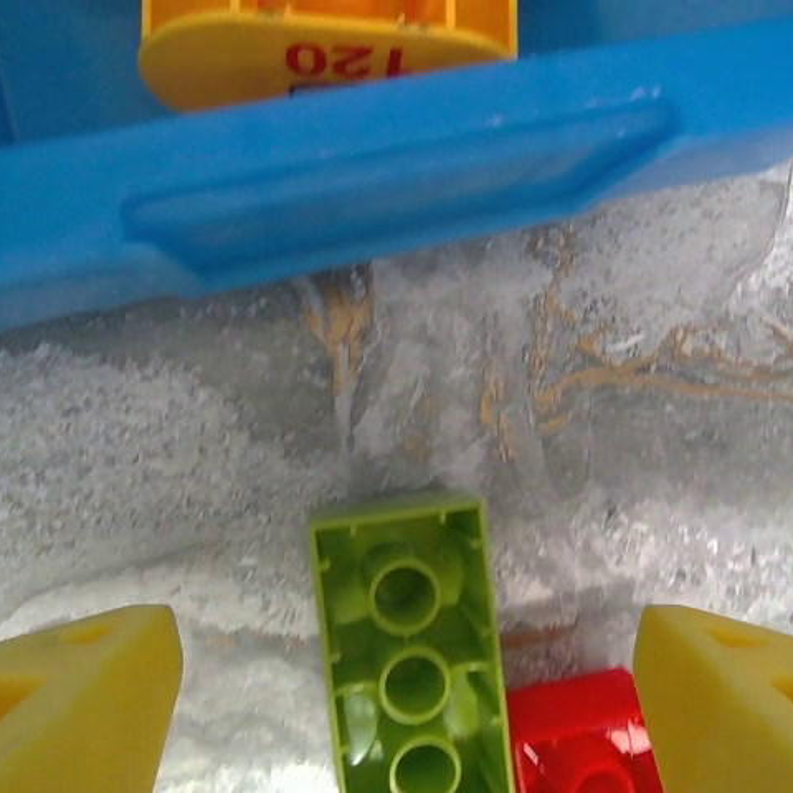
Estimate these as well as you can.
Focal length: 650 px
Is it true or false that the red brick at column 580, row 745 lies on the side of the lime green brick at column 405, row 663 opposite the left?
true
Reading the objects left to right like words in a sentence, does the red brick at column 580, row 745 come after or before the lime green brick at column 405, row 663?
after
